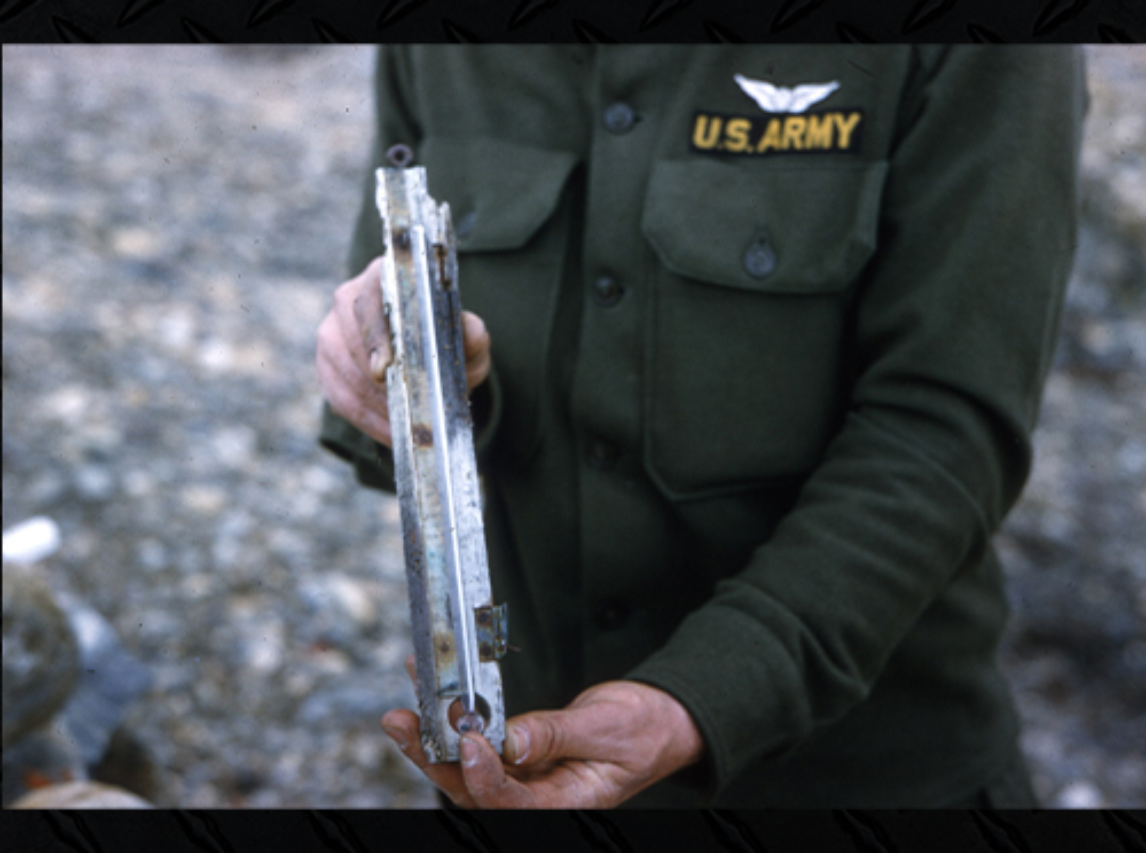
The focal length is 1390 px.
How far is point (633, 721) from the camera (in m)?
0.747
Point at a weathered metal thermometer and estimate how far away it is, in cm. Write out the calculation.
Position in the image: (436, 473)
Edges: (399, 147), (454, 757)
Size in the image = √((454 - 399)² + (757 - 147)²) = 612 px
Real size ≈ 30.3 cm
Depth = focal length × real size / size in the image = 1390 × 30.3 / 612 = 68.8 cm
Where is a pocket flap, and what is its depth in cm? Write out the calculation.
Position in the image: (764, 223)
Edges: (642, 218), (876, 228)
Size in the image = √((876 - 642)² + (228 - 218)²) = 234 px
Real size ≈ 14.6 cm
Depth = focal length × real size / size in the image = 1390 × 14.6 / 234 = 86.7 cm
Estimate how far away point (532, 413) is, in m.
0.918
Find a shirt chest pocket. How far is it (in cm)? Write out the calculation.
Position in the image: (750, 317)
Edges: (713, 494), (780, 168)
Size in the image = √((780 - 713)² + (494 - 168)²) = 333 px
Real size ≈ 20.8 cm
Depth = focal length × real size / size in the image = 1390 × 20.8 / 333 = 86.8 cm
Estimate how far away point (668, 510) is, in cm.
90.3
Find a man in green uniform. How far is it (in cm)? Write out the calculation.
Position in the image: (739, 404)
Edges: (725, 53), (759, 803)
Size in the image = √((759 - 725)² + (803 - 53)²) = 751 px
Real size ≈ 47.0 cm
Depth = focal length × real size / size in the image = 1390 × 47.0 / 751 = 87.0 cm
